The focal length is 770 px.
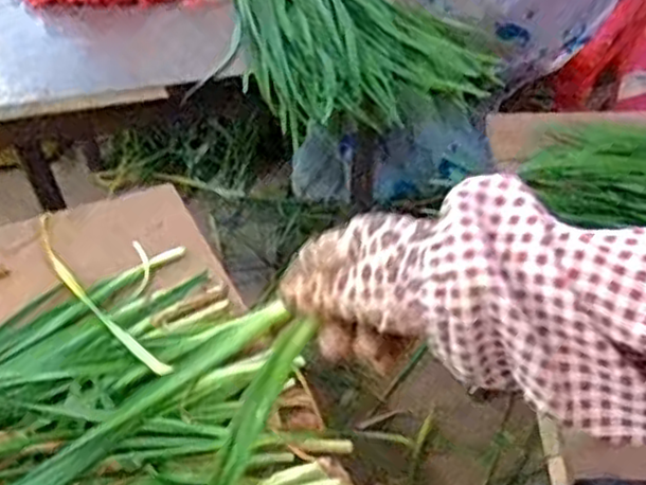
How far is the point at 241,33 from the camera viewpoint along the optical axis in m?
0.977

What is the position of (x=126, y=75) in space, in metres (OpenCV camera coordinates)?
(-0.242, -0.204, 0.955)

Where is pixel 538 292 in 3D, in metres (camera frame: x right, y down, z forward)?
(0.093, 0.022, 0.334)

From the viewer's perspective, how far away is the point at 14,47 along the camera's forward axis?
100.5 centimetres

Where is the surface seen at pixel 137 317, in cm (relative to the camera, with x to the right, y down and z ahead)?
(-16.0, 6.4, 65.1)

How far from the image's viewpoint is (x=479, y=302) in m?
0.333

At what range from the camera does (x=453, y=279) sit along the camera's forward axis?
0.337 metres

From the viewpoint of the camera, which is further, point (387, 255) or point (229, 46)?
point (229, 46)

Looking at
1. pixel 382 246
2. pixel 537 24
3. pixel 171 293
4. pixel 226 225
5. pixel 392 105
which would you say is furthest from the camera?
pixel 226 225

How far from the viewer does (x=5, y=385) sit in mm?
570

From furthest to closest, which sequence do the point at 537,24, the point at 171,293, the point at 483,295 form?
the point at 537,24 > the point at 171,293 > the point at 483,295

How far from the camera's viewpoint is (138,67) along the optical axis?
96.6 cm

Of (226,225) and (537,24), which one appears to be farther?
(226,225)

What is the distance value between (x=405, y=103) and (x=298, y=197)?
506mm

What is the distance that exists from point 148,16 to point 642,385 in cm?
89.8

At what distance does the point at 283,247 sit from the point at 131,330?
2.347ft

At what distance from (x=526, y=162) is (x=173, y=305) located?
36.2 centimetres

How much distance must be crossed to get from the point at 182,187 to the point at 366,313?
1.077 metres

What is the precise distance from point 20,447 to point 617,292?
1.325 feet

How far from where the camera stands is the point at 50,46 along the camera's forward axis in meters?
1.005

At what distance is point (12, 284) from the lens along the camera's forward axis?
725 millimetres

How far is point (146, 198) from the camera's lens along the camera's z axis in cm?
81.3

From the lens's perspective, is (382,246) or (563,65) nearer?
(382,246)
